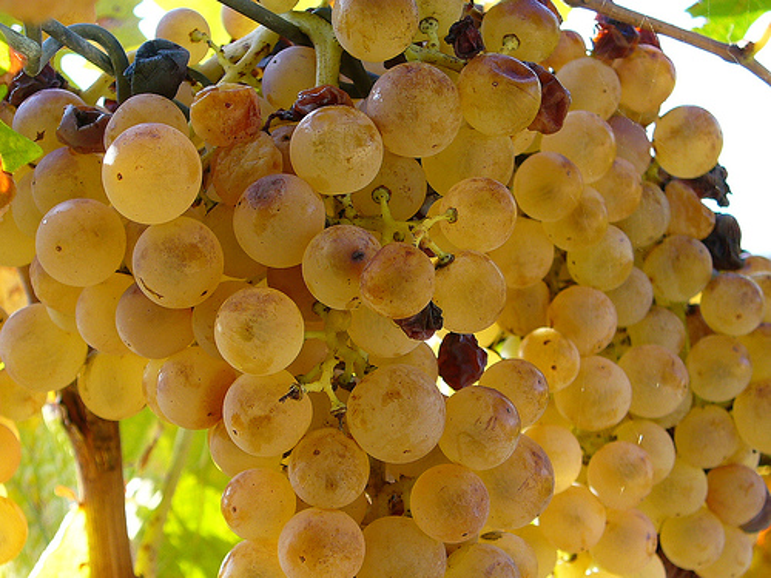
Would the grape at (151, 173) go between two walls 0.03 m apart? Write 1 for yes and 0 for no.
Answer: 1
